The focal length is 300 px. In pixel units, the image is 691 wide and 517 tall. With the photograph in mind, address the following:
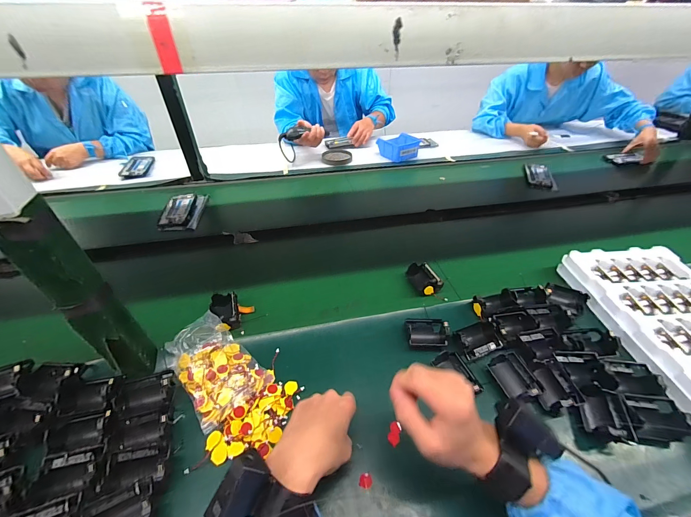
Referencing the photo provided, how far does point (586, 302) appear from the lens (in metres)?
0.59

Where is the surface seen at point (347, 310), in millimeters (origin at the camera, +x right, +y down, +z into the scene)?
(4, 103, 587)

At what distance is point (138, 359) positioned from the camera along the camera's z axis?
441 millimetres

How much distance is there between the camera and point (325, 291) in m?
0.65

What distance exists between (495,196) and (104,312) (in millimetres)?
1060

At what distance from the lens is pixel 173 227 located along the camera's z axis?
799 mm

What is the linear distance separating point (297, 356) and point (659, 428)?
1.789 ft

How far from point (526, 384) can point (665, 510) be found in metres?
0.18

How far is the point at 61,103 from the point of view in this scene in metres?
1.03

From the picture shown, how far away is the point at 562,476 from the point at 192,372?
49.2cm

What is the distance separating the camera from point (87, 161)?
1066 millimetres

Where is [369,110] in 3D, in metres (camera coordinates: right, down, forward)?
(0.110, -0.684, 1.379)

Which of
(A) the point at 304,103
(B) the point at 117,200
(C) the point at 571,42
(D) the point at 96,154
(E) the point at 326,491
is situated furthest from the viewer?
(A) the point at 304,103

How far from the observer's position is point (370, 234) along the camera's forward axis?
86.8cm

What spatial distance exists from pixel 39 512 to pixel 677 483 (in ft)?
2.58

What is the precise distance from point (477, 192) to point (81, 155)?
1.37 m

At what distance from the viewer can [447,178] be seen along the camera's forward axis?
1035 mm

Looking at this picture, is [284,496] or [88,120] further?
[88,120]

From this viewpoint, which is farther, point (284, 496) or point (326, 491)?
point (326, 491)

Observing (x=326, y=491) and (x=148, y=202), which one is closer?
(x=326, y=491)

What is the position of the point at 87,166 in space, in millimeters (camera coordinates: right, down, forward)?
(-927, -332, 1073)

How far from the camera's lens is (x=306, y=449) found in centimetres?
31.5

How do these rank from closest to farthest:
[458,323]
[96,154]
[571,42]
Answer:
1. [571,42]
2. [458,323]
3. [96,154]
